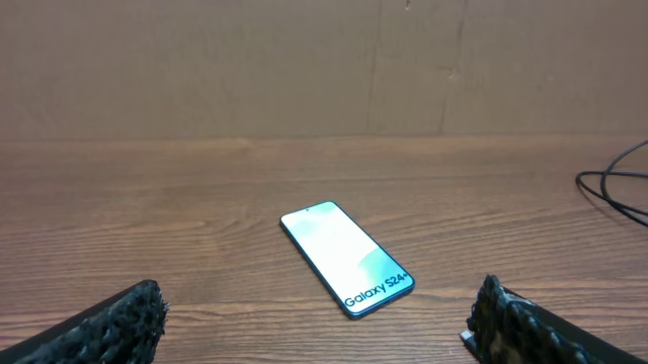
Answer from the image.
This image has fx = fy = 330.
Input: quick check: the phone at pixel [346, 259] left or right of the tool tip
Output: Right.
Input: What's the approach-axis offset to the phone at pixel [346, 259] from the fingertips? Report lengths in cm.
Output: Approximately 19.4 cm.
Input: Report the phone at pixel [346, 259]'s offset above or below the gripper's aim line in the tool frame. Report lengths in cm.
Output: Down 14.3 cm.
